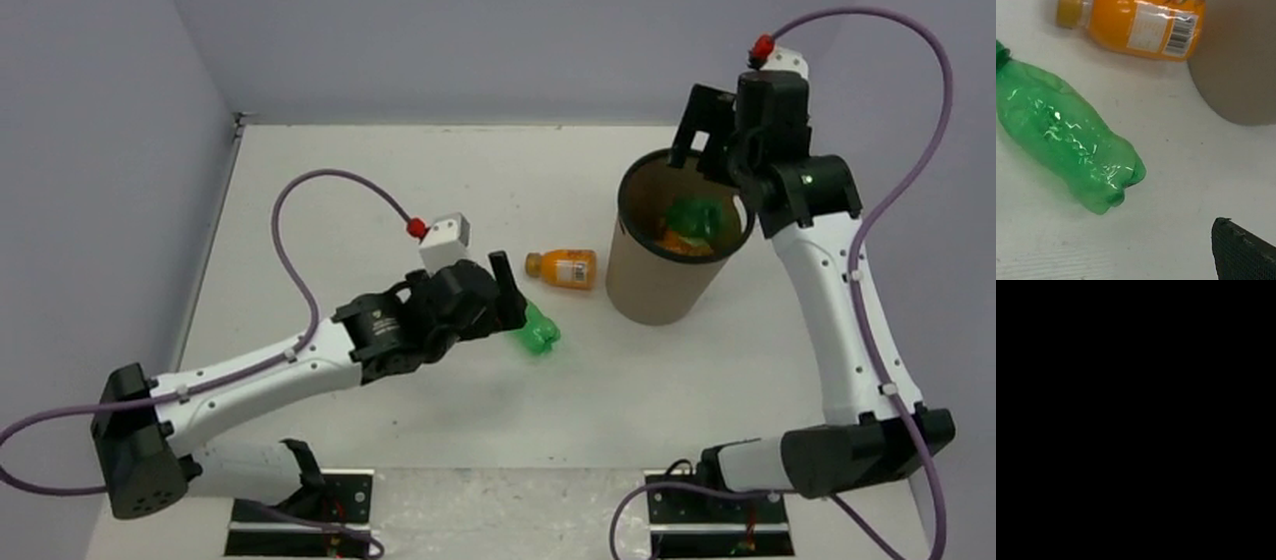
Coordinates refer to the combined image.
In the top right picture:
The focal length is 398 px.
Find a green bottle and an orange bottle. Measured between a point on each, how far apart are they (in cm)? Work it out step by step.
Green bottle: pixel (1056, 130), depth: about 29.5 cm
Orange bottle: pixel (1133, 16), depth: about 31.1 cm
Gap across the image: about 10.9 cm
Depth gap = 31.1 - 29.5 = 1.6 cm
Total distance = sqrt(gap across the image^2 + depth gap^2) = sqrt(10.9^2 + 1.6^2) = 11.0 cm
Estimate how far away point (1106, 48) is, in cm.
36.3
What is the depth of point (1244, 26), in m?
0.32
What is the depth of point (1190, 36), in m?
0.32
